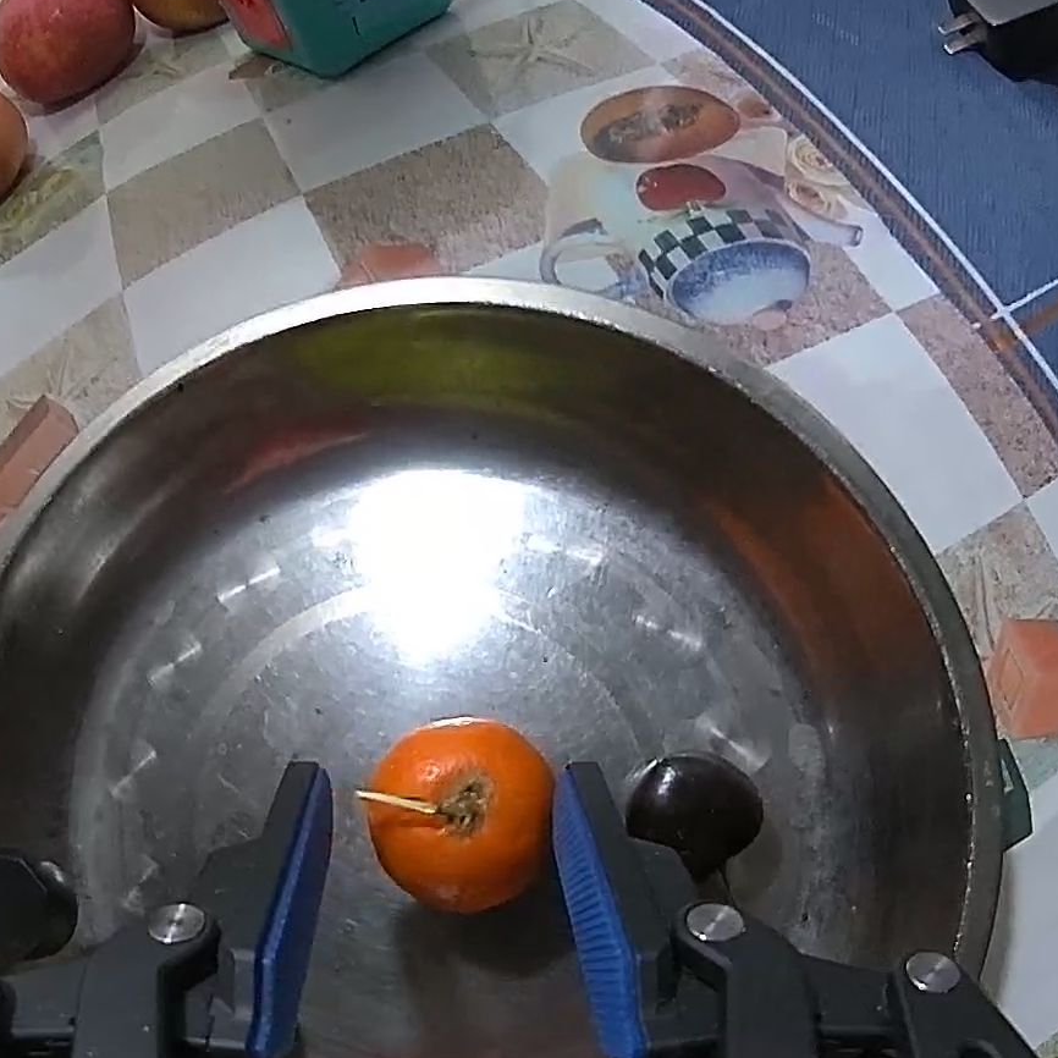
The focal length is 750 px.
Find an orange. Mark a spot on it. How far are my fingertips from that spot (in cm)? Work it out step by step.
Where the fingertips would meet: pixel (442, 799), depth ≈ 12.9 cm
Orange: pixel (463, 841), depth ≈ 12.6 cm
Ahead = object depth - fingertip depth = 12.6 - 12.9 = -0.3 cm
Right of the fingertips ≈ 0.4 cm
Down from the fingertips ≈ 0.7 cm
Straight-line distance = √(ahead² + right² + down²) = √((-0.3)² + 0.4² + 0.7²) = 0.9 cm
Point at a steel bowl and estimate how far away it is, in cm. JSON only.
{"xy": [381, 510], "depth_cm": 18.1}
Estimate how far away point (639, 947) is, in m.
0.08
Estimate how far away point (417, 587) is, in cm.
17.6
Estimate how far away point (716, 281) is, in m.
0.18
